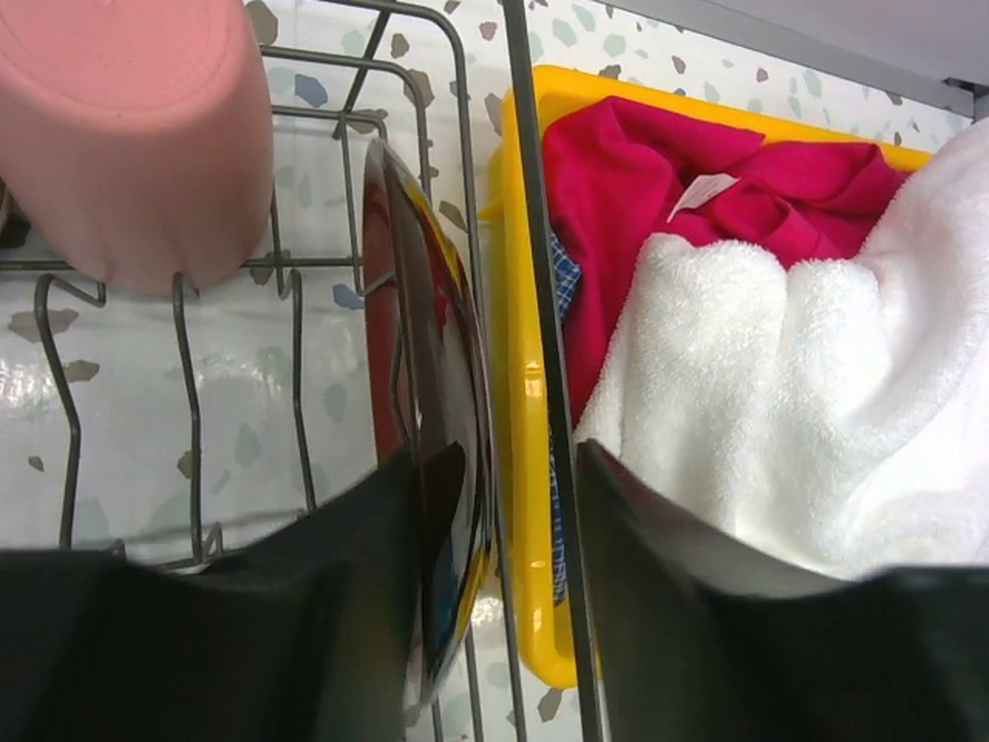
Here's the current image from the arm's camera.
Current distance from fingertips to the pink cup in millimeters? Roughly is fine.
Answer: 108
do i go right to grab the yellow bin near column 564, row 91? Write 1 for yes and 0 for no.
Answer: 1
Teleop check — nudging the hand 68 mm forward, would it still be short of the yellow bin? Write 1 for yes and 0 for no.
Answer: 1
